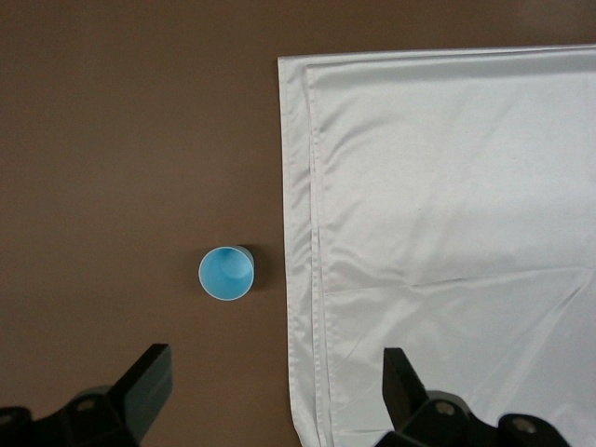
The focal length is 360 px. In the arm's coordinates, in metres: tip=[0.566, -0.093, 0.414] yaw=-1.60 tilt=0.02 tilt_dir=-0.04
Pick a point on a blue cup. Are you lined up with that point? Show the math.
Blue cup: pixel (226, 269)
Spot straight below the gripper: (295, 249)
Offset right in the picture ~ -0.111 m
Offset up in the picture ~ -0.030 m
Picture right, in the arm's axes = (cos(yaw), sin(yaw)) = (cos(-1.60), sin(-1.60)) = (-0.029, -1.000)
Picture up, in the arm's axes = (-sin(yaw), cos(yaw)) = (1.000, -0.029)
Move = offset right * picture right + offset up * picture up = -0.111 * (-0.029, -1.000) + (-0.030) * (1.000, -0.029) = (-0.027, 0.112) m
Goal = tip + move = (0.566, -0.093) + (-0.027, 0.112) = (0.539, 0.019) m
Distance to move = sqrt((-0.027)**2 + 0.112**2) = 0.115 m
Lined up (within 0.02 m)? 0.115 >= 0.02, so no
